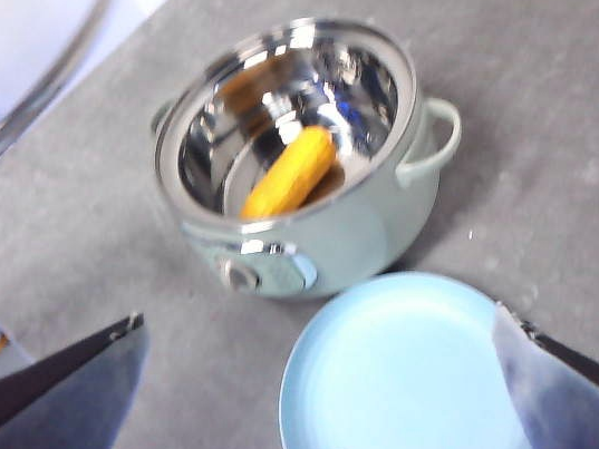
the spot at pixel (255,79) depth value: 20 in
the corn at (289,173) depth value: 18 in
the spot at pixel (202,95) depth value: 19 in
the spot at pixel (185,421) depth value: 18 in
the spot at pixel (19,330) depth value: 23 in
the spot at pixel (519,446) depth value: 14 in
